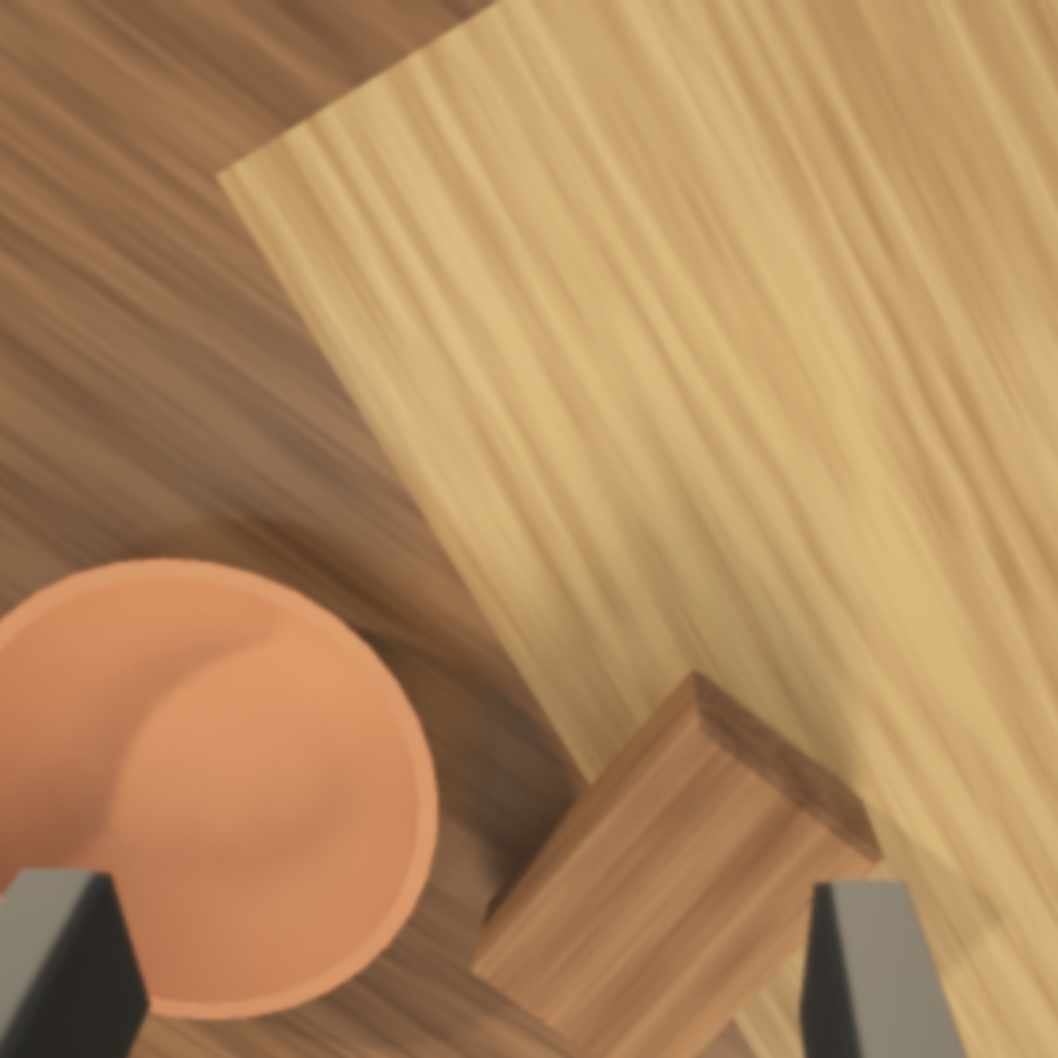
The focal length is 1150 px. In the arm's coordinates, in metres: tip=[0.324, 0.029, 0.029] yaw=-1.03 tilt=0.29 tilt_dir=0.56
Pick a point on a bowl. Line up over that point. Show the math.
Bowl: pixel (196, 778)
Where the gripper would land: (551, 631)
Gap right in the image ≈ -0.061 m
Gap up in the image ≈ -0.026 m
Image right, in the arm's axes = (cos(yaw), sin(yaw)) = (cos(-1.03), sin(-1.03)) = (0.515, -0.857)
Image up, in the arm's axes = (-sin(yaw), cos(yaw)) = (0.857, 0.515)
Move = gap right × image right + gap up × image up = -0.061 × (0.515, -0.857) + (-0.026) × (0.857, 0.515) = (-0.054, 0.039) m
Target = tip + move = (0.324, 0.029) + (-0.054, 0.039) = (0.270, 0.068) m
Distance to move = √((-0.054)² + 0.039²) = 0.067 m
Lined up before the move (within 0.02 m)? 0.067 ≥ 0.02, so no
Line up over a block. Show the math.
Block: pixel (675, 883)
Where the gripper would land: (551, 631)
Gap right in the image ≈ 0.022 m
Gap up in the image ≈ -0.034 m
Image right, in the arm's axes = (cos(yaw), sin(yaw)) = (cos(-1.03), sin(-1.03)) = (0.515, -0.857)
Image up, in the arm's axes = (-sin(yaw), cos(yaw)) = (0.857, 0.515)
Move = gap right × image right + gap up × image up = 0.022 × (0.515, -0.857) + (-0.034) × (0.857, 0.515) = (-0.018, -0.036) m
Target = tip + move = (0.324, 0.029) + (-0.018, -0.036) = (0.306, -0.007) m
Distance to move = √((-0.018)² + (-0.036)²) = 0.040 m
Lined up before the move (within 0.02 m)? 0.040 ≥ 0.02, so no
